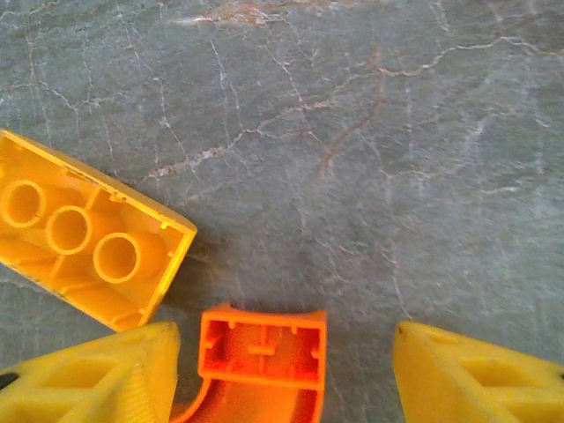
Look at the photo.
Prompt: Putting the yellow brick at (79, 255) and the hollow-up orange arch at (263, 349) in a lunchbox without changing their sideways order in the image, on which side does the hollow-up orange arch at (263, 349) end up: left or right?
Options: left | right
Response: right

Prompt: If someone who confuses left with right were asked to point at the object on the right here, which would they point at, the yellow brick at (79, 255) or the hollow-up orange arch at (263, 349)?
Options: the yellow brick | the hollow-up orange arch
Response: the yellow brick

